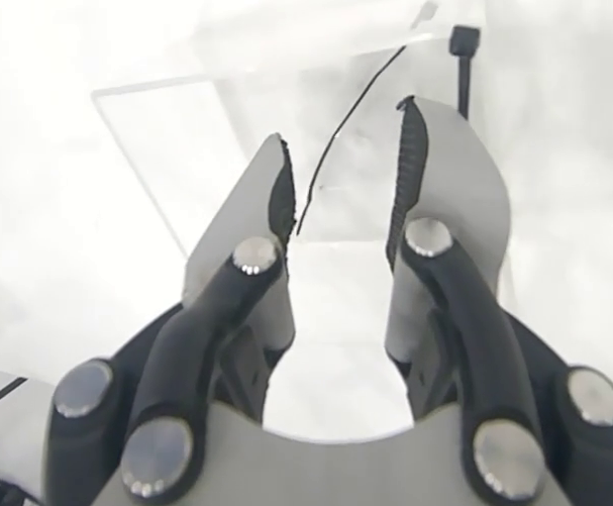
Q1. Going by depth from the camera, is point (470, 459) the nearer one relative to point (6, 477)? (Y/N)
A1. Y

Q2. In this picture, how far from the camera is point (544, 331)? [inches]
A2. 7

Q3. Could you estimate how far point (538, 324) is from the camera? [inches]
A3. 7

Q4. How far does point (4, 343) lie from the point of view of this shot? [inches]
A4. 15

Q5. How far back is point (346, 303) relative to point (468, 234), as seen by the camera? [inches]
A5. 5

